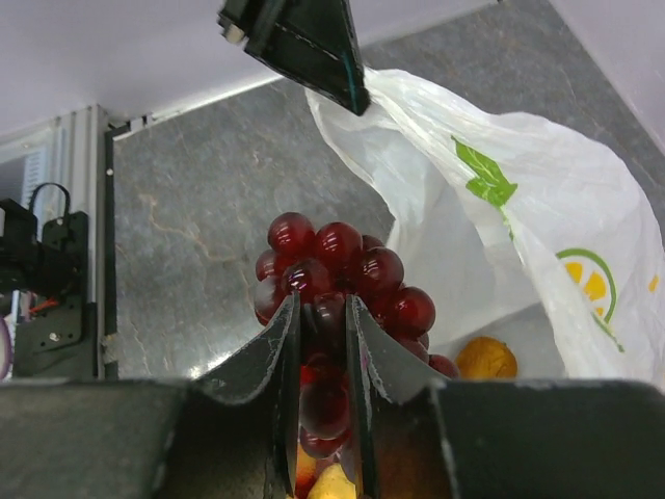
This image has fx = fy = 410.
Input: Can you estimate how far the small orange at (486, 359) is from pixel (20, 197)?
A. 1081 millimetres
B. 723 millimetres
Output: B. 723 millimetres
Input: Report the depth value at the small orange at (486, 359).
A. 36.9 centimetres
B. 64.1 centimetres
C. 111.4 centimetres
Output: A. 36.9 centimetres
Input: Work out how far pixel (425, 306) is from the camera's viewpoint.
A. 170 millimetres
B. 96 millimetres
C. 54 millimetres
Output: A. 170 millimetres
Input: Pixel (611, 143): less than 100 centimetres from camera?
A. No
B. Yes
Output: B. Yes
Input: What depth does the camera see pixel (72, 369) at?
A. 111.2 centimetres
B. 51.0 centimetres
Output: B. 51.0 centimetres
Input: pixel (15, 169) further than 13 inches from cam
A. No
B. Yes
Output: B. Yes
